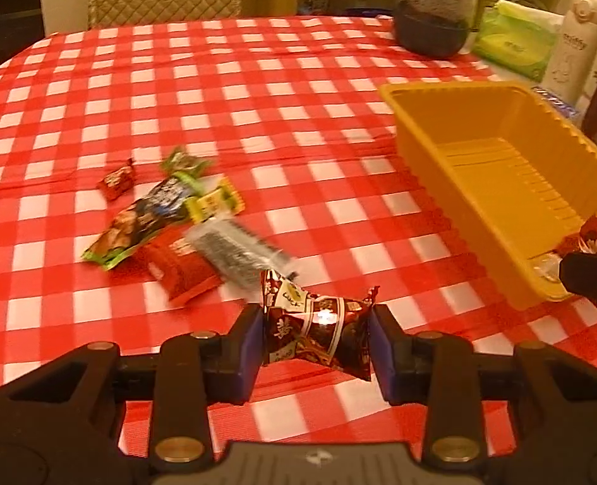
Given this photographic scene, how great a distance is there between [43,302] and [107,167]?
0.494ft

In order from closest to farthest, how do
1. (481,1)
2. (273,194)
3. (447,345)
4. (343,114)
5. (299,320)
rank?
1. (447,345)
2. (299,320)
3. (273,194)
4. (343,114)
5. (481,1)

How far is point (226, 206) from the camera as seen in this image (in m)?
0.382

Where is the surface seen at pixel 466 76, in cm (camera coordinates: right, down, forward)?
(24.6, -24.1, 62.9)

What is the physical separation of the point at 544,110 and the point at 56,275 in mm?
513

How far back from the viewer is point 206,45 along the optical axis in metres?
0.615

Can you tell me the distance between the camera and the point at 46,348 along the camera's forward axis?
286mm

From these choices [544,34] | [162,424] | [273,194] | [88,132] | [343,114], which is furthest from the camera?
[544,34]

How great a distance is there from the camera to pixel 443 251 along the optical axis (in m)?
0.386

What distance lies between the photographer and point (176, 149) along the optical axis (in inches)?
16.44

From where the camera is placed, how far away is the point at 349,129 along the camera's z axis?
49.6 cm

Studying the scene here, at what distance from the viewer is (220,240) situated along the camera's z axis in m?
0.345

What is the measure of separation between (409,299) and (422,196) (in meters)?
0.125

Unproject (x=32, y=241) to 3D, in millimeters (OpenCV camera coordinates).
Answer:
(-219, 3, 345)

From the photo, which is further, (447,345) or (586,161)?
(586,161)

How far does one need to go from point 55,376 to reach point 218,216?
11.30 inches

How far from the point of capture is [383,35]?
0.700m

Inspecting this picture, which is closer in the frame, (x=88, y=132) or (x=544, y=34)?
(x=88, y=132)

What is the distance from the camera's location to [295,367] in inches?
11.85

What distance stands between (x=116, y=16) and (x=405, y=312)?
1139 millimetres

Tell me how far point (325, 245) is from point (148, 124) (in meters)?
0.237

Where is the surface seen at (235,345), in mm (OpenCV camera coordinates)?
(-15, 25, 110)

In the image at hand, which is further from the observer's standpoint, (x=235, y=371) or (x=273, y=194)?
(x=273, y=194)
